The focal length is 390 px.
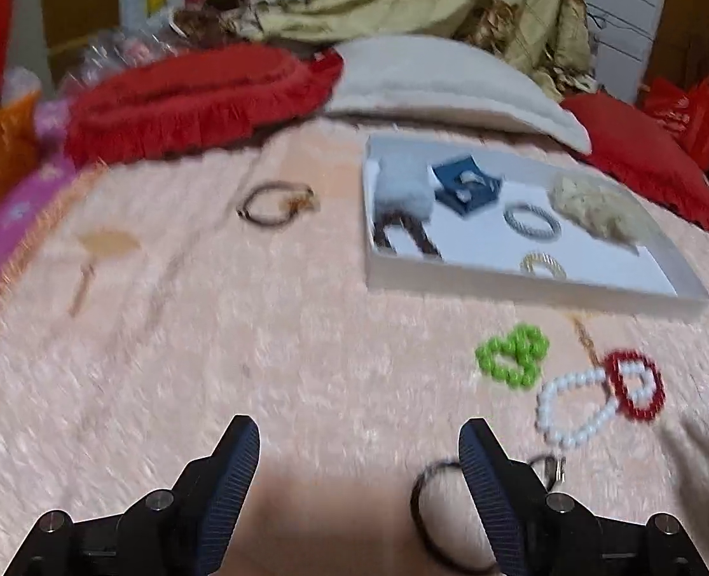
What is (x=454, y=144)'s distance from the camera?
40.0cm

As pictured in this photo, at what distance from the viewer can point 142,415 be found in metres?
0.183

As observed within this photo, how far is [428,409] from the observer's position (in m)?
0.203

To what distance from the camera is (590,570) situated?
0.046 m

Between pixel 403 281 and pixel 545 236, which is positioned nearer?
pixel 403 281

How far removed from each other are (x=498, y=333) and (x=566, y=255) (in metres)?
0.137

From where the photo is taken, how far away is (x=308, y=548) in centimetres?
14.5

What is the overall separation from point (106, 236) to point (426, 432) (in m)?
0.303

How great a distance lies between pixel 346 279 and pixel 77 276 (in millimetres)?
216

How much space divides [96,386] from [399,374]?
18.1 cm

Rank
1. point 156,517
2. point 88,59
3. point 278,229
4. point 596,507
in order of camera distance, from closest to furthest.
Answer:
point 156,517, point 596,507, point 278,229, point 88,59

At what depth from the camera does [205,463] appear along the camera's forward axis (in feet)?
0.274

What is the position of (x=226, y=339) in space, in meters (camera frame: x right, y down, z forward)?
(-0.078, 0.030, 0.226)

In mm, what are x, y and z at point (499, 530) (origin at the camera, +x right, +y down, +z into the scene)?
(33, 54, 72)

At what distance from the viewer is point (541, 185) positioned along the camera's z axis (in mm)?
419

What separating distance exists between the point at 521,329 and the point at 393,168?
168 mm

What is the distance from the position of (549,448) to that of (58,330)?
0.327 meters

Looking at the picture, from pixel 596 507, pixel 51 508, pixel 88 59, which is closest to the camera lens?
pixel 51 508

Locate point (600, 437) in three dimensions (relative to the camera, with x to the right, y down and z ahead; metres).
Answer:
(0.151, 0.087, 0.192)

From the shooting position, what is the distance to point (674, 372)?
0.235 meters

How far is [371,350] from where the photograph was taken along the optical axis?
0.755ft

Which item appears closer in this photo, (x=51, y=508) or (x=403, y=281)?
(x=51, y=508)

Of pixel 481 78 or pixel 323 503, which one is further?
pixel 481 78
